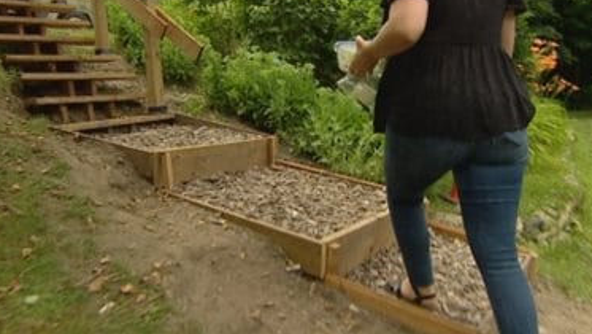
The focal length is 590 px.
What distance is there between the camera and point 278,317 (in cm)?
245

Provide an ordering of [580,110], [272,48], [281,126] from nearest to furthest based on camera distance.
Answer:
[281,126] < [272,48] < [580,110]

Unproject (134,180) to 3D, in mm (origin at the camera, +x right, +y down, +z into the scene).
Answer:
(-944, 75, 3551)

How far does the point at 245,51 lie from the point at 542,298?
3432 millimetres

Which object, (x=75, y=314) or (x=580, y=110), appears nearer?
(x=75, y=314)

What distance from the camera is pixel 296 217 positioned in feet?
10.7

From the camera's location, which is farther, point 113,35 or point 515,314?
point 113,35

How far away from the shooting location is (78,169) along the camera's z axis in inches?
135

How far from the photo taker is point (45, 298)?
237 centimetres

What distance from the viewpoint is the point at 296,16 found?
551cm

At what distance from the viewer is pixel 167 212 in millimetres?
3223

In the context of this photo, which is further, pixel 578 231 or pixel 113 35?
pixel 113 35

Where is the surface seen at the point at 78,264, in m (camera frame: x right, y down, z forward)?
(-0.92, 0.41, 2.60)

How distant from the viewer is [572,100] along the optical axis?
60.4 ft

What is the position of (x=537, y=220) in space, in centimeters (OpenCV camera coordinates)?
(173, 38, 409)

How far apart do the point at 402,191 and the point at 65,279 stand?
55.9 inches

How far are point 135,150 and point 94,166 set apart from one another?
0.26 meters

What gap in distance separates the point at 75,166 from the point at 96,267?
1.04 m

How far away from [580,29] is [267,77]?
1589 cm

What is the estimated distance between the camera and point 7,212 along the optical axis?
2.84 meters

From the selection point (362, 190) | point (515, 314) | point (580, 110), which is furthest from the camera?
point (580, 110)

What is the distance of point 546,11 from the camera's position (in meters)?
16.3

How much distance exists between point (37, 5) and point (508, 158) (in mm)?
4496
